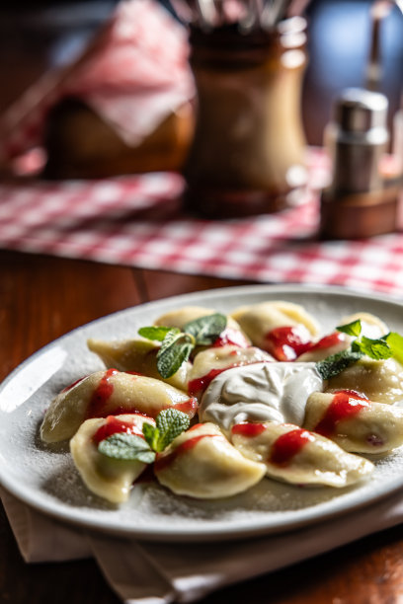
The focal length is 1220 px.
> When you look at this picture and think about how far things are from the camera, which would you say is nearer, the green mint leaf @ <126, 448> or the metal shaker lid @ <361, 110>?
(a) the metal shaker lid
(b) the green mint leaf
(b)
> Please estimate how far the metal shaker lid @ <361, 110> lies from the green mint leaf @ <126, 448>.
(a) 458 millimeters
(b) 976 millimeters
(a)
> What's the grasp width for the metal shaker lid @ <361, 110>?
(a) 64 millimeters
(b) 40 millimeters
(b)
> Camera distance of the dumpling with red sauce @ <110, 401>?
(a) 908 millimeters
(b) 614 millimeters
(c) 415 millimeters
(b)
